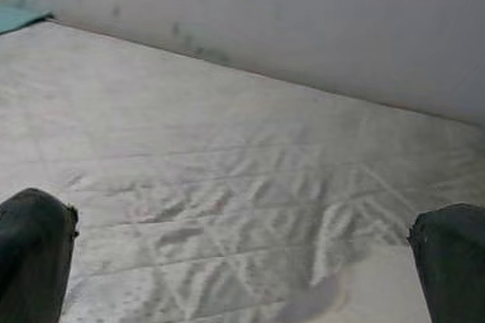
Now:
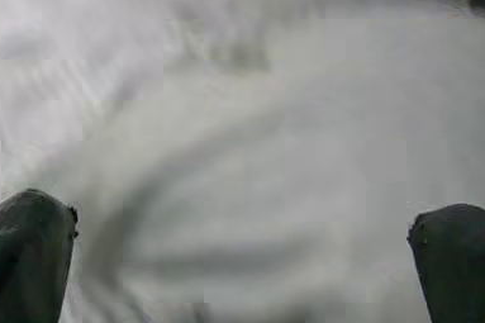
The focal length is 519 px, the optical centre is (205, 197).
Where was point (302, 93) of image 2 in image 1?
out of view
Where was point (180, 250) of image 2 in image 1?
out of view
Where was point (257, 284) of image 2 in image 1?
out of view
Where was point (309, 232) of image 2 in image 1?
out of view
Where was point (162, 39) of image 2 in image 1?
[124, 292]
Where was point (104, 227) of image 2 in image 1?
out of view
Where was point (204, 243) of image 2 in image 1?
out of view
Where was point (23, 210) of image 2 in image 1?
on the gripper
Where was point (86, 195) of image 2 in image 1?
out of view
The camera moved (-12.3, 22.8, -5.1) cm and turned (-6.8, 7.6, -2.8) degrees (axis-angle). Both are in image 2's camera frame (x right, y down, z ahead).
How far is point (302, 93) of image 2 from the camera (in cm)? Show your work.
Match in image 1: out of view, so can't triangulate
Depth by eye: about 29.6 cm
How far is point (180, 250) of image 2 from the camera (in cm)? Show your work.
Match in image 1: out of view, so can't triangulate
Depth by eye: about 28.0 cm
